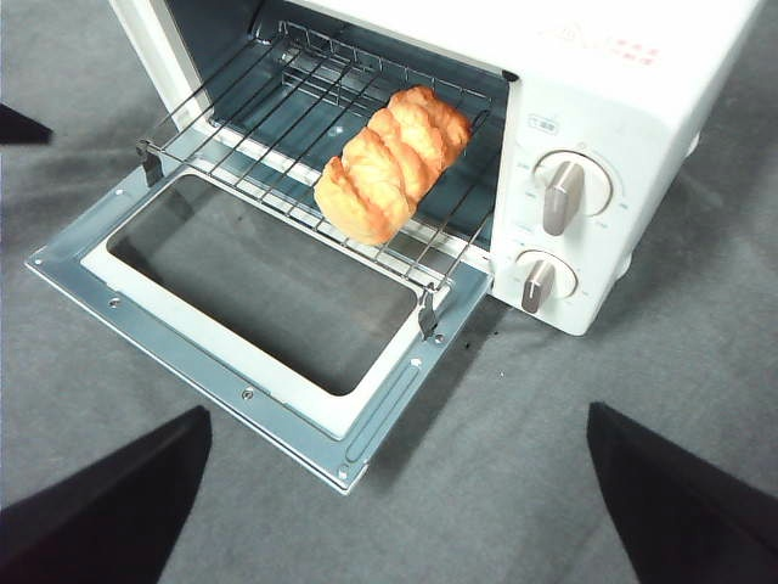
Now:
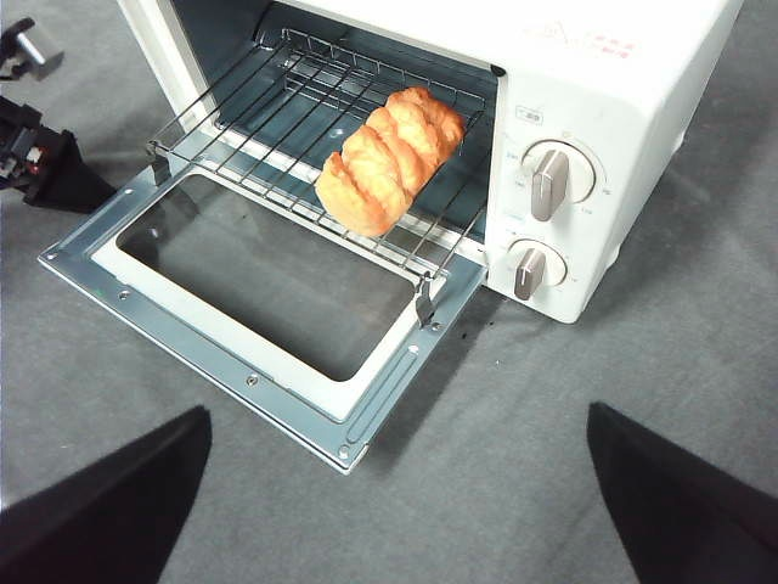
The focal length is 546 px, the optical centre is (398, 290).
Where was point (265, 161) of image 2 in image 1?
[263, 161]
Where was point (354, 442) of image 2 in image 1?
[354, 461]
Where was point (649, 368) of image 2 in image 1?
[659, 381]
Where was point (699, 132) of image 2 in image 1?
[712, 132]
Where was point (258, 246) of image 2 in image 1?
[254, 249]
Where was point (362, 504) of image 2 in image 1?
[362, 523]
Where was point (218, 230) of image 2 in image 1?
[212, 232]
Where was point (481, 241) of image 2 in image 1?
[487, 248]
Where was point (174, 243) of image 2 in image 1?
[166, 246]
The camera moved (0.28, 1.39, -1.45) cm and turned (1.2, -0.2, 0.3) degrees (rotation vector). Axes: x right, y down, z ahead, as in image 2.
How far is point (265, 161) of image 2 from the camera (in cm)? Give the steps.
In image 1: (263, 161)
Lens distortion: small
Corrected for the turn = (263, 161) rotated by (-1.2, 0.2, -0.3) degrees = (265, 174)
Disparity in y = 174 - 161 = 13 px
Pixels from centre = 174 - 290 = -116 px
Depth = (focal length × move down - pixels from centre × move ahead) / disparity = (546 × 1.39 - (-116) × (-1.45)) / 13 = (758.94 - 168.2) / 13 = 590.74 / 13 = 45.4 cm
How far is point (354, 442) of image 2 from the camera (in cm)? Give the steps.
In image 1: (354, 461)
Lens distortion: small
Corrected for the turn = (354, 461) rotated by (-1.2, 0.2, -0.3) degrees = (357, 474)
Disparity in y = 474 - 442 = 32 px
Pixels from centre = 474 - 290 = 184 px
Depth = (focal length × move down - pixels from centre × move ahead) / disparity = (546 × 1.39 - 184 × (-1.45)) / 32 = (758.94 - (-266.8)) / 32 = 1025.74 / 32 = 32.1 cm
